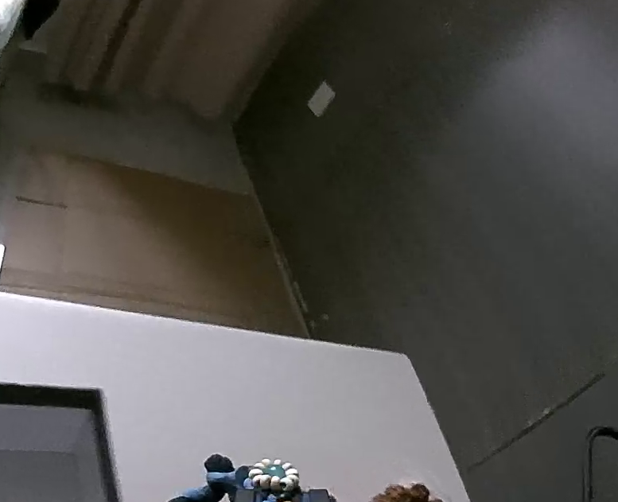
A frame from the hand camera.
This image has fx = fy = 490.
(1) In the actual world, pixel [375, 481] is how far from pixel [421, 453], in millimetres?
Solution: Somewhere around 61mm.
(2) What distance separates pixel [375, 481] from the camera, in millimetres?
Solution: It's about 302mm away.
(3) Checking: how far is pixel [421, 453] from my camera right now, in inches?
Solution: Close to 13.6in.
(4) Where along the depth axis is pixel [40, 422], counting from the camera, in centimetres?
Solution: Somewhere near 17.6cm.
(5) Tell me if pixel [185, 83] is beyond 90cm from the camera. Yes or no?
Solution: Yes
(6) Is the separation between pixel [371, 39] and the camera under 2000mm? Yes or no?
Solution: Yes
